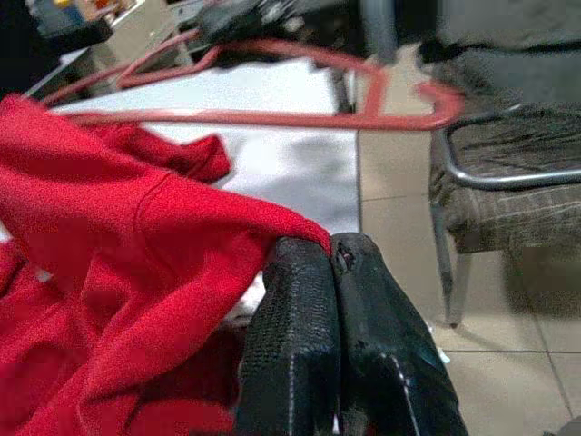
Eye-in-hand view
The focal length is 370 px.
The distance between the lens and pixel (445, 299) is 89.6 cm.
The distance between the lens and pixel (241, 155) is 39.3 cm.
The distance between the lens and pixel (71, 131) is 13.2 cm.
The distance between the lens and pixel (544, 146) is 70.5 cm.
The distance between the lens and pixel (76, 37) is 94.3 cm.
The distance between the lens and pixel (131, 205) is 10.6 cm.
